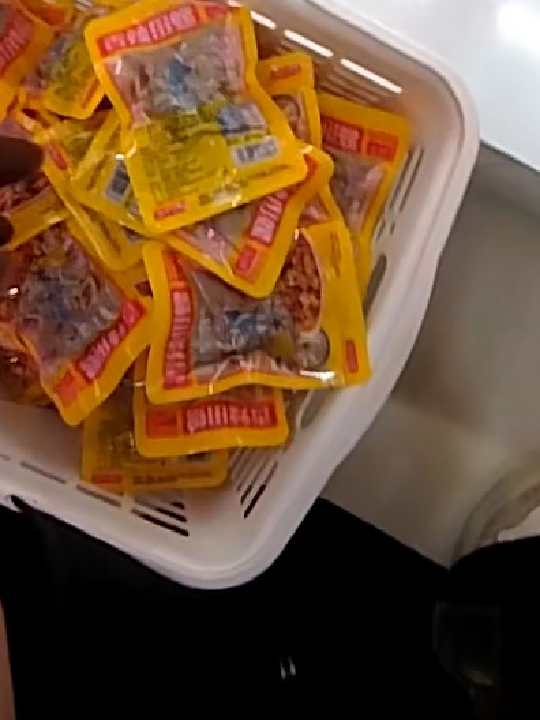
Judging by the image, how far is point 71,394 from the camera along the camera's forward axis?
42.8 cm

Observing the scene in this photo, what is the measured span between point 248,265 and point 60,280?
4.07 inches

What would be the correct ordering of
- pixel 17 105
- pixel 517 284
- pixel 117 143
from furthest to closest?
pixel 517 284, pixel 17 105, pixel 117 143

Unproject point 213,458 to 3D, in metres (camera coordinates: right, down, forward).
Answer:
(-0.035, 0.060, 0.481)

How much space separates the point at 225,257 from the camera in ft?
1.314

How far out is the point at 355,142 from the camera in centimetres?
43.5

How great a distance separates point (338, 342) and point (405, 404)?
0.873 ft

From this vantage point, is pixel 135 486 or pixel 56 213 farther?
pixel 135 486

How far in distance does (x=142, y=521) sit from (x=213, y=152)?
0.691ft

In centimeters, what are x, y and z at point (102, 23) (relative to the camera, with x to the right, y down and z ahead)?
(-8.7, -17.6, 39.8)

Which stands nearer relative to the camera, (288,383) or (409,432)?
(288,383)

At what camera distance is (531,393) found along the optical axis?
66.4 cm

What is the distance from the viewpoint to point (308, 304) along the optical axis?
16.57 inches

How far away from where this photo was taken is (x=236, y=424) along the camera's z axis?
43.8 cm

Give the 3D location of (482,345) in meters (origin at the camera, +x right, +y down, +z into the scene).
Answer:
(0.176, -0.012, 0.654)

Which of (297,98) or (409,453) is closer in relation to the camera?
(297,98)

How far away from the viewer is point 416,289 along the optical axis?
0.408m

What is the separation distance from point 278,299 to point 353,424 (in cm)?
7.8

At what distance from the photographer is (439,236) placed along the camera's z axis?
40.2 cm

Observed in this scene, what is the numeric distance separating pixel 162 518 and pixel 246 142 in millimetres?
223

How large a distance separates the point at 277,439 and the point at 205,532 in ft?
0.243

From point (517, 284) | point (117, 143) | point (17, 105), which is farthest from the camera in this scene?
point (517, 284)

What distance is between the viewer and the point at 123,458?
0.464 meters
